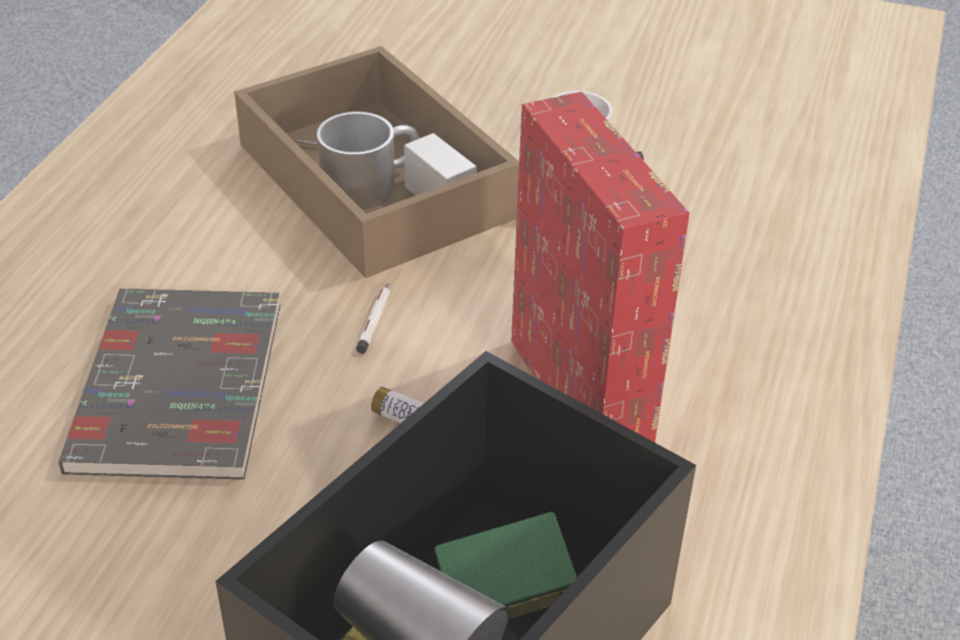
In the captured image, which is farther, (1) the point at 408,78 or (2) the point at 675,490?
(1) the point at 408,78

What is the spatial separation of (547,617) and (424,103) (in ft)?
2.732

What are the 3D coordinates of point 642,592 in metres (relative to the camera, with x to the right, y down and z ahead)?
(0.125, 0.210, 1.025)

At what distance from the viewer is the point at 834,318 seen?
4.544 ft

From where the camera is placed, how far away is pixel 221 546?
1.145 m

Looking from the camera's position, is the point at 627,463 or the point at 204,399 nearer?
the point at 627,463

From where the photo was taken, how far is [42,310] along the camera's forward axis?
1.372 meters

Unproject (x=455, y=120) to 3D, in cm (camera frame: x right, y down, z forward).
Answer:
(-2.8, -22.9, 152.8)

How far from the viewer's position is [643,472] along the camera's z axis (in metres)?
1.025

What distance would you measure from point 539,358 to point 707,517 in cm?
22.4

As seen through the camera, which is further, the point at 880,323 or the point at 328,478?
the point at 880,323

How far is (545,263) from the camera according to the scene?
1204mm

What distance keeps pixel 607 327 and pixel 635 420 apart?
4.76 inches

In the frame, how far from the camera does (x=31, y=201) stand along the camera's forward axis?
4.965 feet

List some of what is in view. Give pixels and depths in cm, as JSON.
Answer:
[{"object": "box", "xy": [594, 262], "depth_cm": 109.9}, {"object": "book", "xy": [174, 386], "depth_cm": 126.7}]

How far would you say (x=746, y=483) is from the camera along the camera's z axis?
1.210 metres

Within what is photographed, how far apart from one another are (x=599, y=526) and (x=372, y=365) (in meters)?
0.326

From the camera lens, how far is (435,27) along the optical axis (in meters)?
1.831
